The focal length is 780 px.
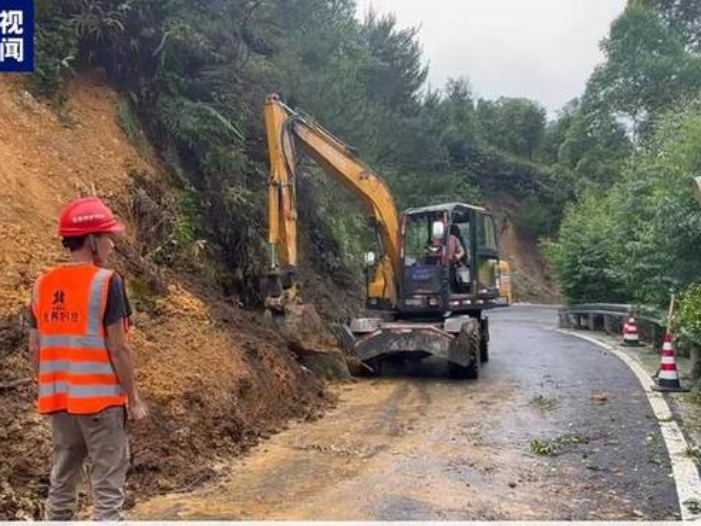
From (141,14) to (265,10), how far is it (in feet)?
16.6

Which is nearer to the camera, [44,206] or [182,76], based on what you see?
[44,206]

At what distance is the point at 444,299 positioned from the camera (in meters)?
12.5

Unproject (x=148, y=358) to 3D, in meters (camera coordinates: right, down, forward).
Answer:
(-1.91, 0.91, 7.32)

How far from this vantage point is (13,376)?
19.4 feet

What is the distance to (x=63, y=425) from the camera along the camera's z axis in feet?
13.7

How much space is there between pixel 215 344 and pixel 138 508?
3370mm

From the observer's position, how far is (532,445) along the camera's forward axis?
7.02 m

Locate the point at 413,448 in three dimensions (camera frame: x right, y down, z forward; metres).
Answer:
(0.56, 1.65, 6.94)

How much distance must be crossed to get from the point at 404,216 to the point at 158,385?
699cm

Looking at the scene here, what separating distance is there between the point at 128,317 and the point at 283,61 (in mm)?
14120

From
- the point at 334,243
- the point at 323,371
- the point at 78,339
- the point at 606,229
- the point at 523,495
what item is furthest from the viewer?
the point at 606,229

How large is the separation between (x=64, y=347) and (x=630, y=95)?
1611 inches

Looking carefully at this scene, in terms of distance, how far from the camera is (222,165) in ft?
41.6

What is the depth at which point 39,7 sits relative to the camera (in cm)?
1137

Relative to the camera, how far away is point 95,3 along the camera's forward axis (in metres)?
11.7

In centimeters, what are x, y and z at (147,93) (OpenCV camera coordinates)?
(-332, -277, 1263)

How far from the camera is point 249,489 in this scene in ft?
18.6

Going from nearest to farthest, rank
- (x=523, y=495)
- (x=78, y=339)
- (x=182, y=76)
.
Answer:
1. (x=78, y=339)
2. (x=523, y=495)
3. (x=182, y=76)

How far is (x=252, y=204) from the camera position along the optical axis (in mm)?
12805

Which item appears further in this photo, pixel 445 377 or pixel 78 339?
pixel 445 377

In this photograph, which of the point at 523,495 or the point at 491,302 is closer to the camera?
the point at 523,495

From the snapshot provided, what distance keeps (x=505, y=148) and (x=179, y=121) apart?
4937cm
